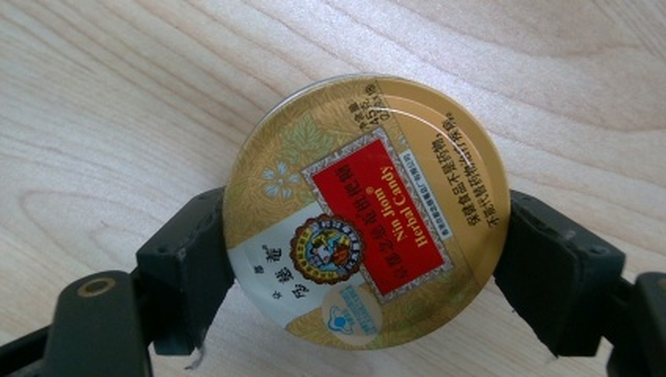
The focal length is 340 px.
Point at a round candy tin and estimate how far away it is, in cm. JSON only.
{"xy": [366, 209], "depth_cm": 7.4}
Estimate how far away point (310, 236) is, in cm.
7.5
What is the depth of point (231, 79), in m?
0.093
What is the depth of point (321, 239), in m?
0.076
